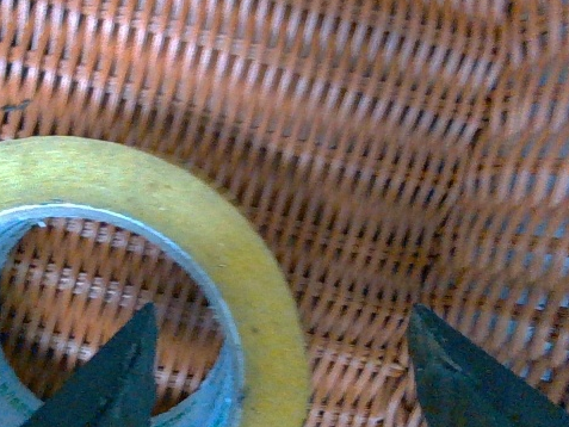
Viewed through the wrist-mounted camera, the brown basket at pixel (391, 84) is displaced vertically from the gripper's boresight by 28 millimeters up.
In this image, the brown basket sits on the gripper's right.
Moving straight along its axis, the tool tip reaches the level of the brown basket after 75 millimeters.
